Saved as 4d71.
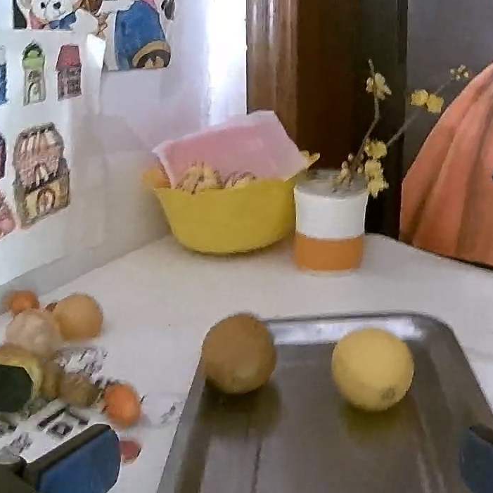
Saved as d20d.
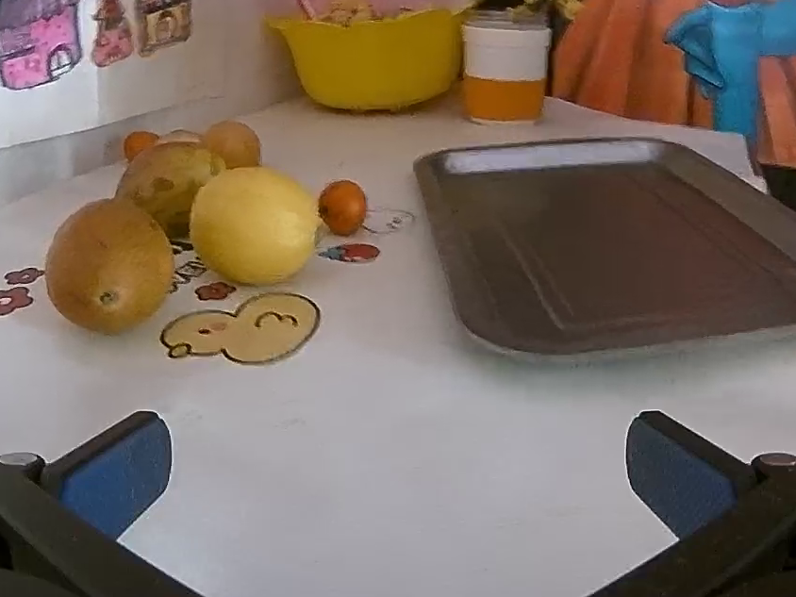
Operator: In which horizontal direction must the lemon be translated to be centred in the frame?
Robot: right
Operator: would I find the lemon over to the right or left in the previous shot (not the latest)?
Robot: right
